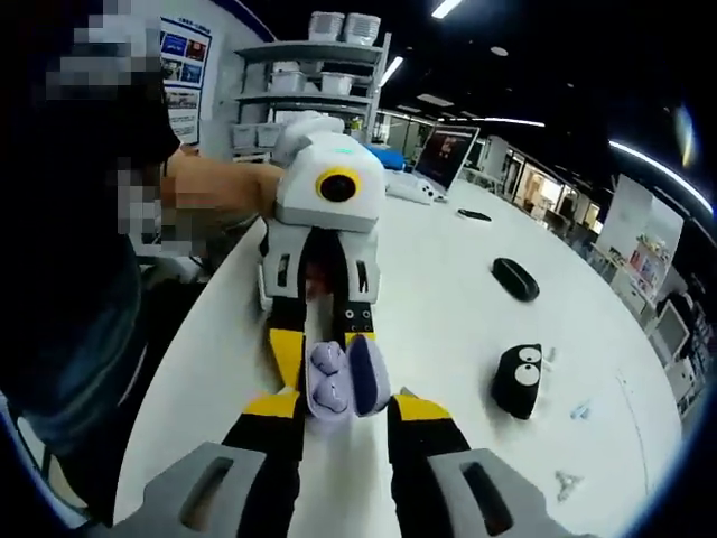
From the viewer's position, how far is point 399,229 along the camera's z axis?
39.0 cm

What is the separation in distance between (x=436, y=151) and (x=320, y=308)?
2.537 feet

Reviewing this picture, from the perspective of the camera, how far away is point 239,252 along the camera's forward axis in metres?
0.262

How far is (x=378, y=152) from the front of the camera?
102.4 cm

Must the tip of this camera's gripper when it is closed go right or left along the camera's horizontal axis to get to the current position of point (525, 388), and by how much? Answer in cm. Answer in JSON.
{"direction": "right", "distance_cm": 11.4}

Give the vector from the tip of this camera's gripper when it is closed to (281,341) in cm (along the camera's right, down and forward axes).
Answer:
(-5.2, -2.1, 0.8)

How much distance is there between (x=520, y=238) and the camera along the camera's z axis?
53.5 centimetres

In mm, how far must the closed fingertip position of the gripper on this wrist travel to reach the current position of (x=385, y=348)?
59

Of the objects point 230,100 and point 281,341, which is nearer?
point 281,341

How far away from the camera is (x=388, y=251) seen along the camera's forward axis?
31.5 cm

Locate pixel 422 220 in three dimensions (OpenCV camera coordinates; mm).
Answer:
(150, -130, 454)

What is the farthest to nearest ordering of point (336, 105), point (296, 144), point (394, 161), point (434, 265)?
point (336, 105)
point (394, 161)
point (434, 265)
point (296, 144)

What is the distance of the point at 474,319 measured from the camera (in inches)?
8.91

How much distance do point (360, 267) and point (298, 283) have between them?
0.047 metres

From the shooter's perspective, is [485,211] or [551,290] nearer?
[551,290]

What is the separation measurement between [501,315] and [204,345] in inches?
12.03

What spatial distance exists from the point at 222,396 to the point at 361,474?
9.9 cm

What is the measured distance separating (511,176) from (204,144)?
6.002 meters

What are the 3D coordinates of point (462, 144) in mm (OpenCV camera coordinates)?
(337, -419, 557)

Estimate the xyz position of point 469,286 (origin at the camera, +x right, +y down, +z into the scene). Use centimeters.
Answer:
(15.6, 0.3, 27.8)

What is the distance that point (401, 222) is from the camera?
41.8cm

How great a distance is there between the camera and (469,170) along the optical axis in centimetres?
471.9

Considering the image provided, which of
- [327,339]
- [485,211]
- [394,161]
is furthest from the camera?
[394,161]

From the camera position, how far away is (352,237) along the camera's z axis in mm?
183

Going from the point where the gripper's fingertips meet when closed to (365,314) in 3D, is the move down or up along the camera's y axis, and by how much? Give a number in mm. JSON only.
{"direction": "up", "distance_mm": 35}

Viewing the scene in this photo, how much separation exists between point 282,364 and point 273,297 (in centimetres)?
4.4
